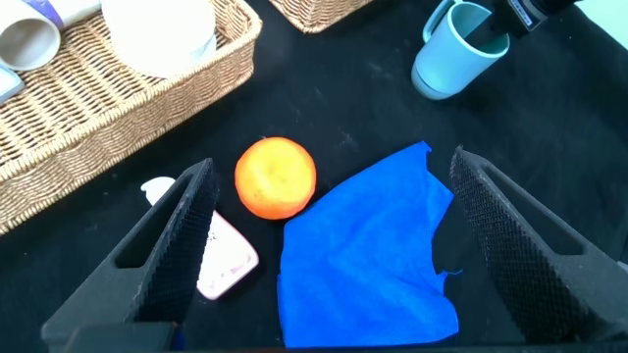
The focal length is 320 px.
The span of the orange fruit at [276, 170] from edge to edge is 7.1 centimeters.
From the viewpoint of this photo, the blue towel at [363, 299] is 26.8 centimeters away.
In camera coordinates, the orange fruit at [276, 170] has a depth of 27.2 centimeters.
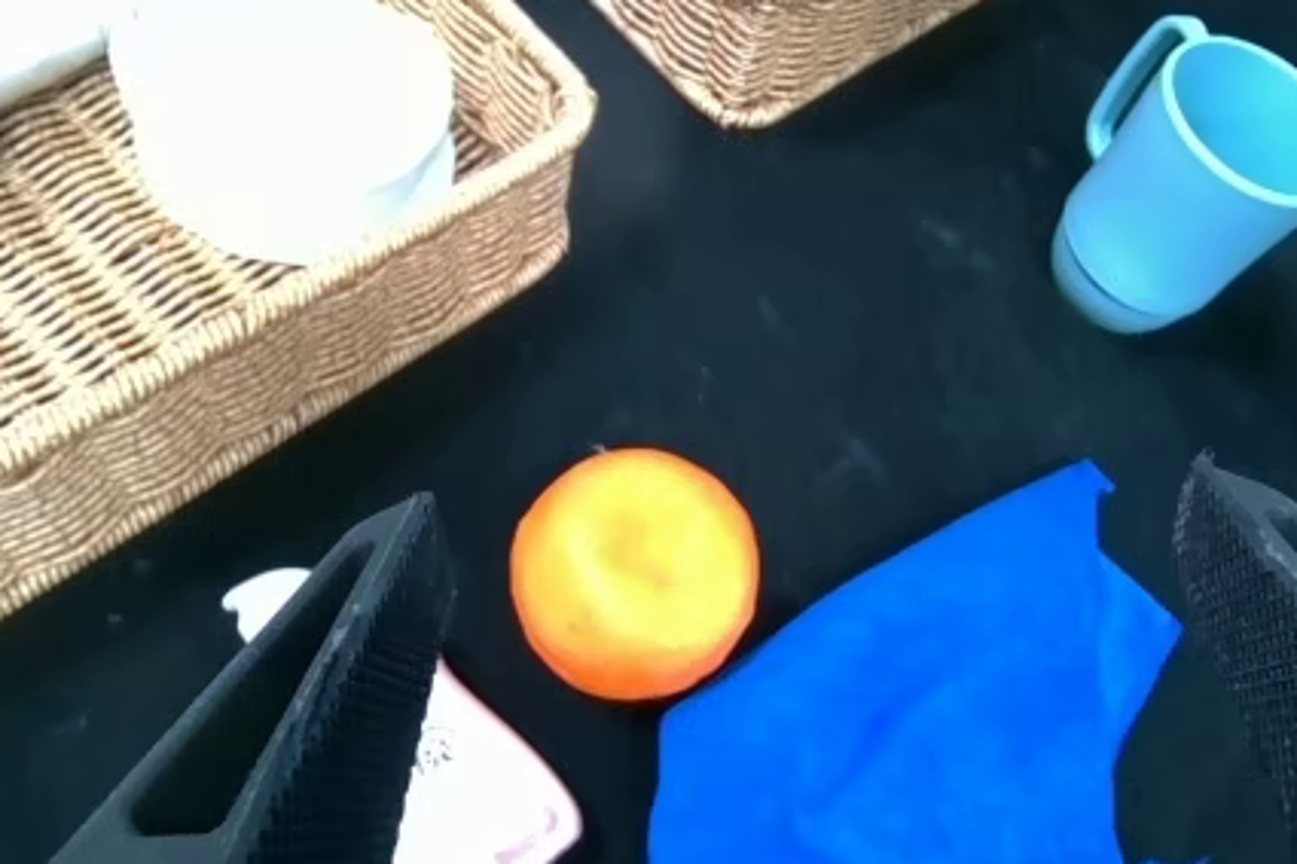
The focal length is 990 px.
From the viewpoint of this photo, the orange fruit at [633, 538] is 27.7 centimeters away.
